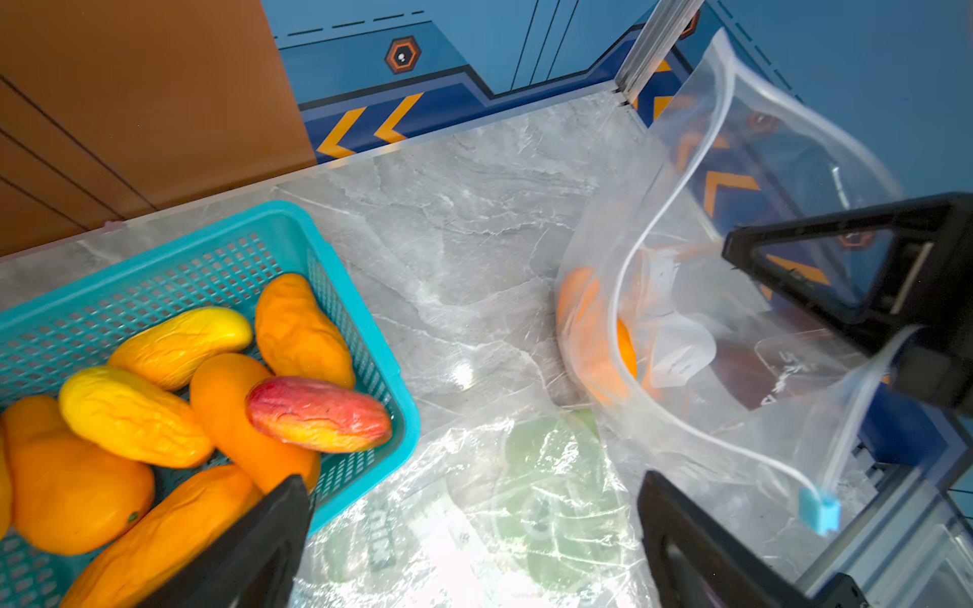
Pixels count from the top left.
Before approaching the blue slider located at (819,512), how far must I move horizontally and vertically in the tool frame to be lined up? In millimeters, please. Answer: 142 mm to the right, then 49 mm down
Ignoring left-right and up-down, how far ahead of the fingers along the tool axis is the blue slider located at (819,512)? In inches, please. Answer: 1.0 in
